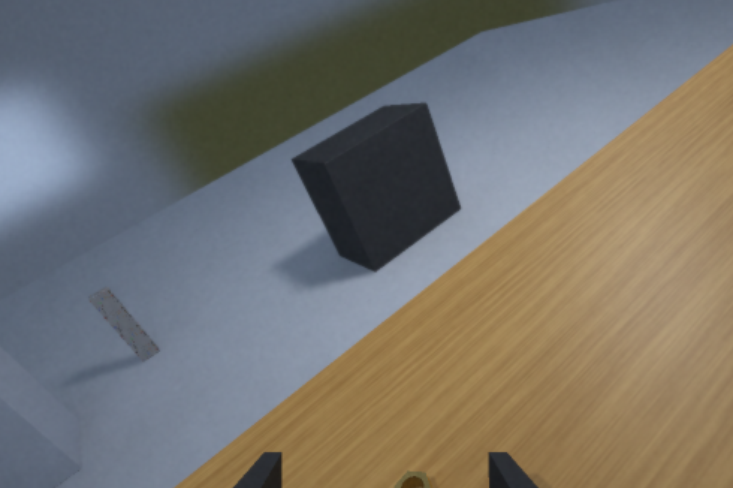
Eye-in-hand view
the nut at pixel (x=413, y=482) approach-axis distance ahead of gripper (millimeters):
31
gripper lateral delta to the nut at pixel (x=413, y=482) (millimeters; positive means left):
-11
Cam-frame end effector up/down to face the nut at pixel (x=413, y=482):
down
